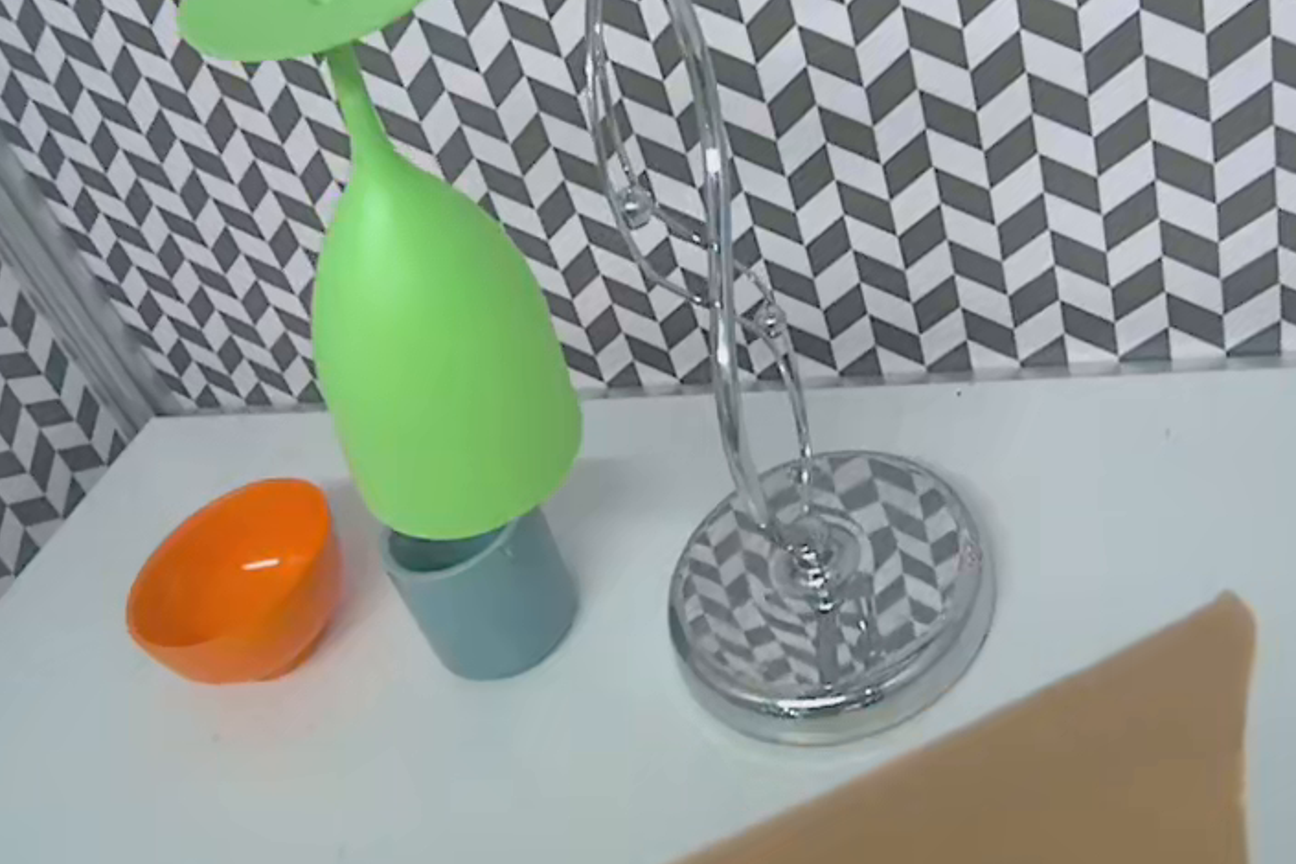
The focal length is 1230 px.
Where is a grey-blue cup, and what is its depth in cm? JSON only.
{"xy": [493, 592], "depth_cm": 56.2}
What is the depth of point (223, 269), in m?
0.805
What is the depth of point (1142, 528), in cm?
53.0
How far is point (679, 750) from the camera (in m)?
0.516
